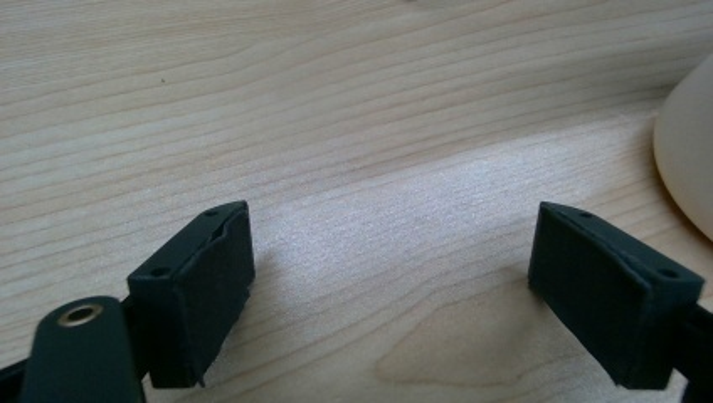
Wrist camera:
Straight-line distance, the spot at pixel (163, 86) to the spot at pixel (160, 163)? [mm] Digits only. 36
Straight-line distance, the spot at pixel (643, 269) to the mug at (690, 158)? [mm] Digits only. 72
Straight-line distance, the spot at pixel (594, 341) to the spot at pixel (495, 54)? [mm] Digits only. 117
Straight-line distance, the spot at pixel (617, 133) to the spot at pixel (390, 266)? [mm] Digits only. 96
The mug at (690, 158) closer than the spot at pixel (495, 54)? yep
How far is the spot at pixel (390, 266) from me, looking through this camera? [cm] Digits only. 10
